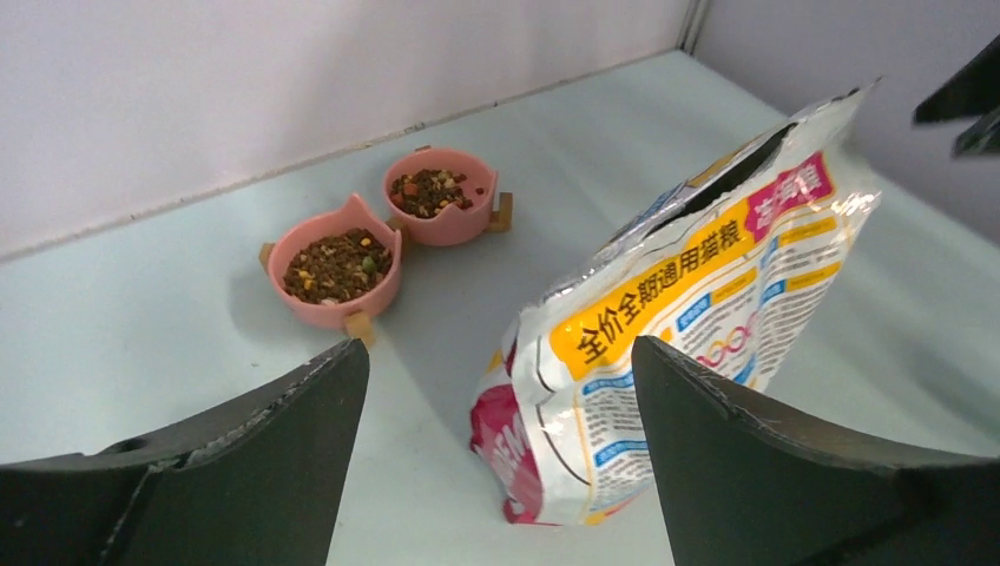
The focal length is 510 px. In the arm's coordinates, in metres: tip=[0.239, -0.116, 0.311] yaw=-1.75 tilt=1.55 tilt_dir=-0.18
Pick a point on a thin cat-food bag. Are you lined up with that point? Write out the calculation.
Thin cat-food bag: at (710, 277)
Spot straight below the gripper: (478, 558)
Error right in the image ≈ 0.131 m
Error up in the image ≈ 0.113 m
Image right, in the arm's axes = (cos(yaw), sin(yaw)) = (cos(-1.75), sin(-1.75)) = (-0.178, -0.984)
Image up, in the arm's axes = (-sin(yaw), cos(yaw)) = (0.984, -0.178)
Move = error right × image right + error up × image up = 0.131 × (-0.178, -0.984) + 0.113 × (0.984, -0.178) = (0.088, -0.149) m
New position = tip + move = (0.239, -0.116) + (0.088, -0.149) = (0.327, -0.265) m
Length of the move = √(0.088² + (-0.149)²) = 0.173 m
Lined up (within 0.02 m)? 0.173 ≥ 0.02, so no
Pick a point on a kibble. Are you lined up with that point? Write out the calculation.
Kibble: at (342, 264)
Spot straight below the gripper: (478, 558)
Error right in the image ≈ -0.147 m
Error up in the image ≈ 0.259 m
Image right, in the arm's axes = (cos(yaw), sin(yaw)) = (cos(-1.75), sin(-1.75)) = (-0.178, -0.984)
Image up, in the arm's axes = (-sin(yaw), cos(yaw)) = (0.984, -0.178)
Move = error right × image right + error up × image up = -0.147 × (-0.178, -0.984) + 0.259 × (0.984, -0.178) = (0.281, 0.099) m
New position = tip + move = (0.239, -0.116) + (0.281, 0.099) = (0.520, -0.017) m
Length of the move = √(0.281² + 0.099²) = 0.298 m
Lined up (within 0.02 m)? 0.298 ≥ 0.02, so no
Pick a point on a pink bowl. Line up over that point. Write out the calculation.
Pink bowl: at (328, 224)
Spot straight below the gripper: (478, 558)
Error right in the image ≈ -0.171 m
Error up in the image ≈ 0.309 m
Image right, in the arm's axes = (cos(yaw), sin(yaw)) = (cos(-1.75), sin(-1.75)) = (-0.178, -0.984)
Image up, in the arm's axes = (-sin(yaw), cos(yaw)) = (0.984, -0.178)
Move = error right × image right + error up × image up = -0.171 × (-0.178, -0.984) + 0.309 × (0.984, -0.178) = (0.334, 0.113) m
New position = tip + move = (0.239, -0.116) + (0.334, 0.113) = (0.573, -0.003) m
Length of the move = √(0.334² + 0.113²) = 0.353 m
Already lined up (within 0.02 m)? 0.353 ≥ 0.02, so no
